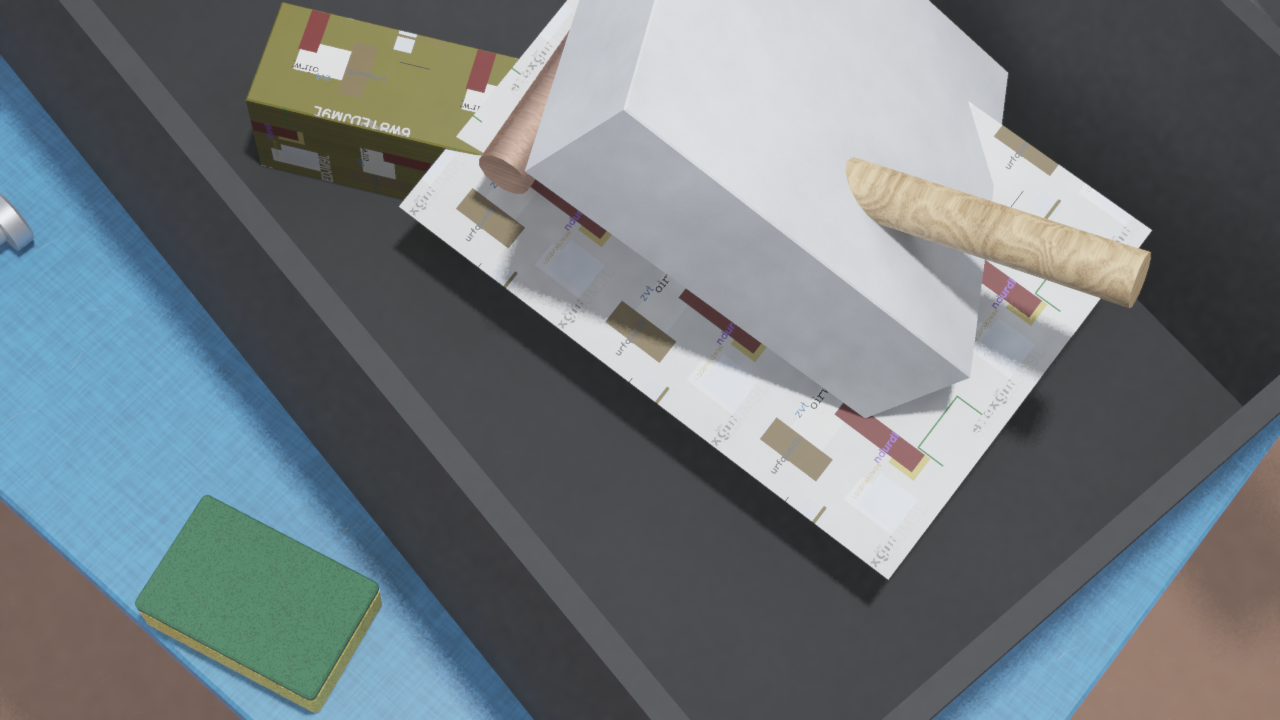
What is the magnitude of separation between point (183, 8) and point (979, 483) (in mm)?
498

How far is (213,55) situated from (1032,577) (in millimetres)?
512

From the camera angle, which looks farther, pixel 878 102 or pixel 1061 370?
pixel 1061 370

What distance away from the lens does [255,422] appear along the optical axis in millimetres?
890

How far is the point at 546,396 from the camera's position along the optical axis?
0.90 meters

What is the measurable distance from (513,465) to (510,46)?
0.24 meters

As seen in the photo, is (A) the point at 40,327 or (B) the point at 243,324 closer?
(B) the point at 243,324

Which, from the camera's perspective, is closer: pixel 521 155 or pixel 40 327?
pixel 521 155

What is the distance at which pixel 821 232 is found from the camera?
29.92 inches

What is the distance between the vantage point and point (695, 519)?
0.89 metres

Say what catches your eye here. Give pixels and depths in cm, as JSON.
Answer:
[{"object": "sponge", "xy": [260, 603], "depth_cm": 82.1}]

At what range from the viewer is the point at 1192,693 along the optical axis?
1.70 m

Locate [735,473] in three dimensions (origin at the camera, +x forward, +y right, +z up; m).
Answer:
(0.896, 0.048, -0.057)

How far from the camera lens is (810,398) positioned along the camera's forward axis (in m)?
0.85

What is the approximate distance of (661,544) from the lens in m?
0.88

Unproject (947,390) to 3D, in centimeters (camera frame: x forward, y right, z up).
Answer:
(84.5, 14.5, -1.4)

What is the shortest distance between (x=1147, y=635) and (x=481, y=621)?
1.09 m

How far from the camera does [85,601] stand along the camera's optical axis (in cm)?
165.4
